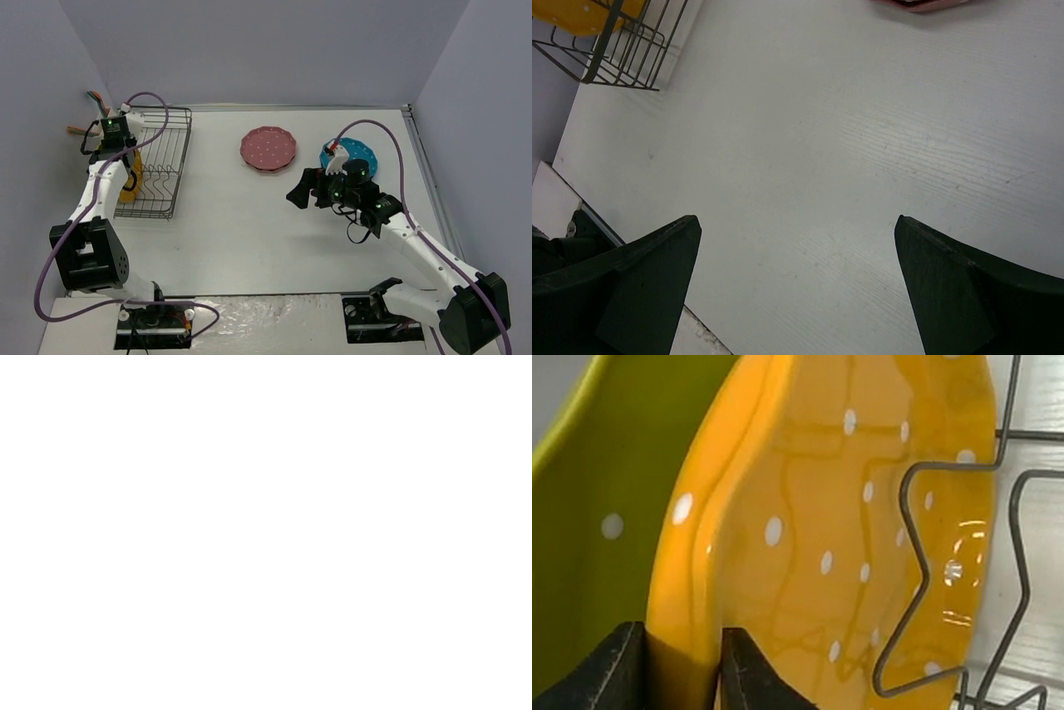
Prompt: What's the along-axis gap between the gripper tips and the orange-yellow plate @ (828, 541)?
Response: Around 5.1 cm

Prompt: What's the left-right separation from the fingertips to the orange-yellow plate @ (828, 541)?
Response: 4.3 cm to the right

